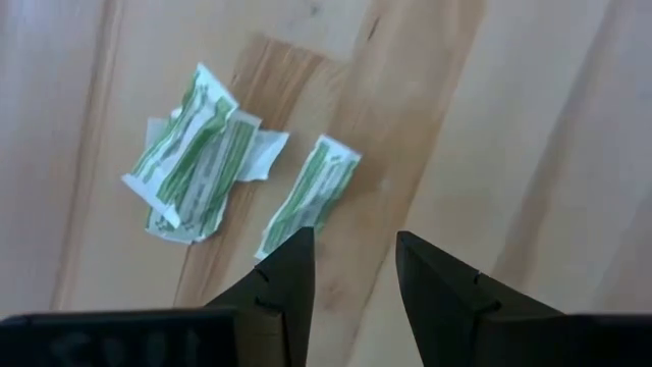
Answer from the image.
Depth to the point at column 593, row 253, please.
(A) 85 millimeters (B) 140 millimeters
(B)

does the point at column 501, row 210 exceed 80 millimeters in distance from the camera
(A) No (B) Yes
(B)

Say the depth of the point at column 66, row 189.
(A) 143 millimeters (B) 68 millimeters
(A)

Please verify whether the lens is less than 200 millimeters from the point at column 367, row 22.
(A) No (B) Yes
(B)

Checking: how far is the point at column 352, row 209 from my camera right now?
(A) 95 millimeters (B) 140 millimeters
(B)

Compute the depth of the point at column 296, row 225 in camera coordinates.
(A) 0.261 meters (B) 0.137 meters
(B)

